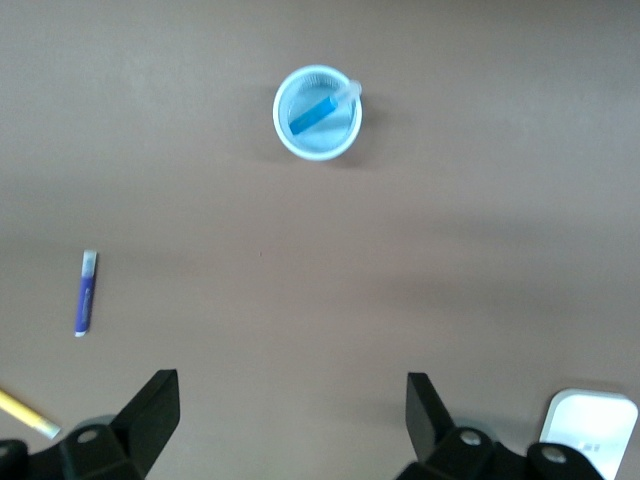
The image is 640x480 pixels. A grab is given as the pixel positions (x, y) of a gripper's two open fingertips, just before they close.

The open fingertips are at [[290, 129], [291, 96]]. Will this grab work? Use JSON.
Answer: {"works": false, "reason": "too_narrow"}

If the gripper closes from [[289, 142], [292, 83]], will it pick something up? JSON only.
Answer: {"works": false, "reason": "too_narrow"}

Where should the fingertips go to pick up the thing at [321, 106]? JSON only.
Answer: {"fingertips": [[319, 52], [324, 131]]}

